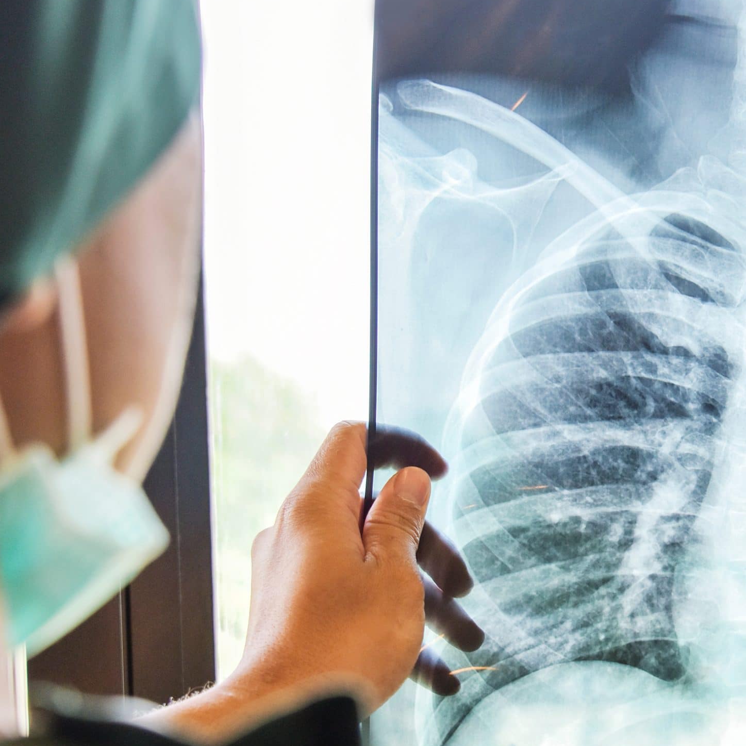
The range from the camera to the surgical face mask is 27.9 centimetres.
Relative to the camera, pixel column 44, row 49 sits at a depth of 23.1 centimetres.
The camera is separated from pixel column 68, row 349 by 26.2 centimetres.
The depth of pixel column 97, row 122 is 24.1 centimetres.
Going straight from pixel column 44, row 49 to the surgical face mask at column 61, row 501 covers 12.6 centimetres.
